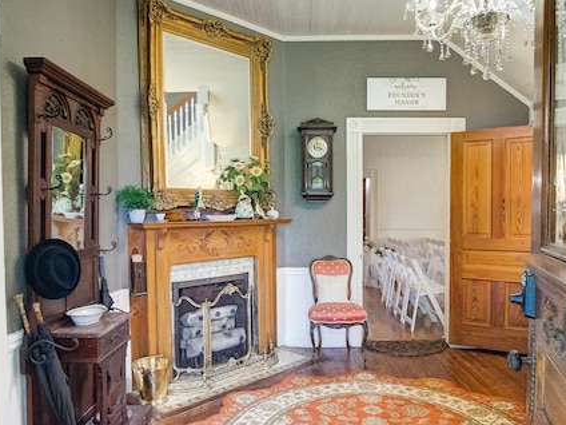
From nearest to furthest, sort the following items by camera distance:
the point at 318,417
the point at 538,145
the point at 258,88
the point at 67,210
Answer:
1. the point at 538,145
2. the point at 67,210
3. the point at 318,417
4. the point at 258,88

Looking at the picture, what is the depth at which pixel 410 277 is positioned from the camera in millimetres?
4845

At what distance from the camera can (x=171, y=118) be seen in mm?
3362

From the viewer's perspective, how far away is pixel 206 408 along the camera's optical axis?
2.85 meters

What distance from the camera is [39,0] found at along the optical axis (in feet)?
6.99

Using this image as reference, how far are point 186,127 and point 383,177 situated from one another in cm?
458

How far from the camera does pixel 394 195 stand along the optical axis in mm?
7212

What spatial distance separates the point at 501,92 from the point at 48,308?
440 centimetres

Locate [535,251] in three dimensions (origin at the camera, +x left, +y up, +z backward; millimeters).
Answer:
(-743, -117, -1198)

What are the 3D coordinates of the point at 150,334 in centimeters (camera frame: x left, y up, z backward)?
(100, -93, -305)

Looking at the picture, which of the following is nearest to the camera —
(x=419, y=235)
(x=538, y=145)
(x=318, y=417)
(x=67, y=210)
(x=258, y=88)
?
(x=538, y=145)

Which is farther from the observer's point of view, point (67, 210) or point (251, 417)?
point (251, 417)

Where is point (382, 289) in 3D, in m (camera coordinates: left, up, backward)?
(-1.61, -1.25, -6.59)

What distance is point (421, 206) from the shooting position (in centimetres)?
713

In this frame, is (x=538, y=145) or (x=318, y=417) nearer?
(x=538, y=145)

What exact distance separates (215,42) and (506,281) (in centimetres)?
350

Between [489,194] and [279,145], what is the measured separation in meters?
2.11

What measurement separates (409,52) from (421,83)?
338mm

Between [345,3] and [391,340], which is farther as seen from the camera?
[391,340]

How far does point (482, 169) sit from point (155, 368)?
11.2 ft

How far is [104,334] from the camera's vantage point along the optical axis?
6.87 feet

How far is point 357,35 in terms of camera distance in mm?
4149

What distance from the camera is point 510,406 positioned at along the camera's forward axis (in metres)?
2.82
